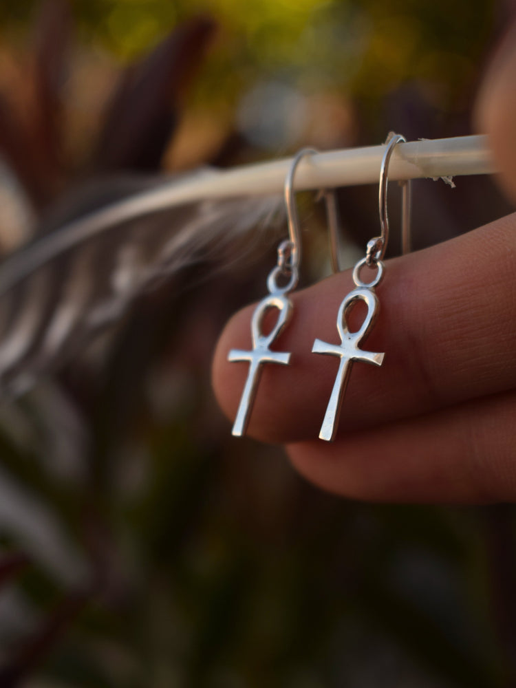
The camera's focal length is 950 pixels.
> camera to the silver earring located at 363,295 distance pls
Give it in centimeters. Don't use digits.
ten centimetres
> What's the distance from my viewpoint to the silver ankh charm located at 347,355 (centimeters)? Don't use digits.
ten centimetres
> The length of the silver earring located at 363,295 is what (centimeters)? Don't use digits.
three centimetres
